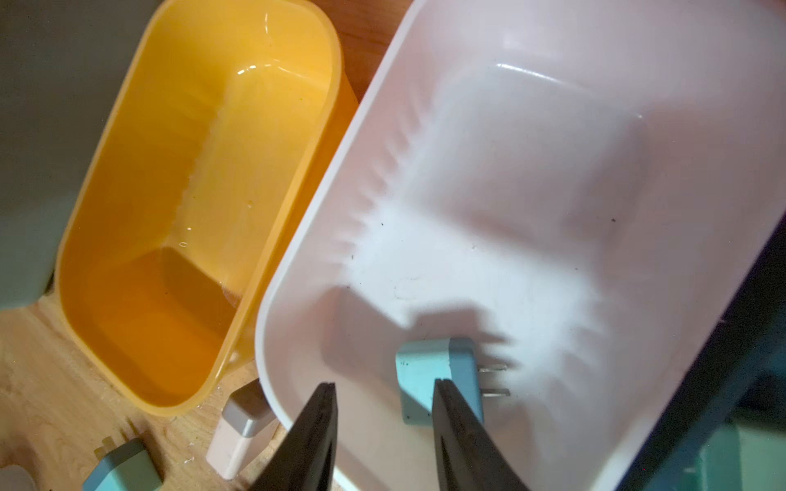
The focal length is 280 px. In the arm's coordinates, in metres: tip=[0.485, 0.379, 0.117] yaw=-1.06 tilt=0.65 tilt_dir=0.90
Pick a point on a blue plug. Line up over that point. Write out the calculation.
Blue plug: pixel (423, 368)
Spot straight below the gripper: (418, 349)
Offset right in the image ≈ 0.003 m
Offset up in the image ≈ -0.009 m
Image right, in the arm's axes = (cos(yaw), sin(yaw)) = (cos(-1.06), sin(-1.06)) = (0.489, -0.872)
Image up, in the arm's axes = (-sin(yaw), cos(yaw)) = (0.872, 0.489)
Move = offset right × image right + offset up × image up = 0.003 × (0.489, -0.872) + (-0.009) × (0.872, 0.489) = (-0.006, -0.007) m
New position = tip + move = (0.485, 0.379) + (-0.006, -0.007) = (0.479, 0.372) m
Distance to move = √((-0.006)² + (-0.007)²) = 0.009 m
Lined up already (within 0.02 m)? 0.009 < 0.02, so yes
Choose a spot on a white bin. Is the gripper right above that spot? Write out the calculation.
White bin: pixel (553, 149)
Spot straight below the gripper: (418, 349)
Offset right in the image ≈ 0.081 m
Offset up in the image ≈ 0.112 m
Image right, in the arm's axes = (cos(yaw), sin(yaw)) = (cos(-1.06), sin(-1.06)) = (0.489, -0.872)
Image up, in the arm's axes = (-sin(yaw), cos(yaw)) = (0.872, 0.489)
Move = offset right × image right + offset up × image up = 0.081 × (0.489, -0.872) + 0.112 × (0.872, 0.489) = (0.137, -0.016) m
New position = tip + move = (0.485, 0.379) + (0.137, -0.016) = (0.622, 0.363) m
Distance to move = √(0.137² + (-0.016)²) = 0.138 m
Lined up (within 0.02 m)? 0.138 ≥ 0.02, so no
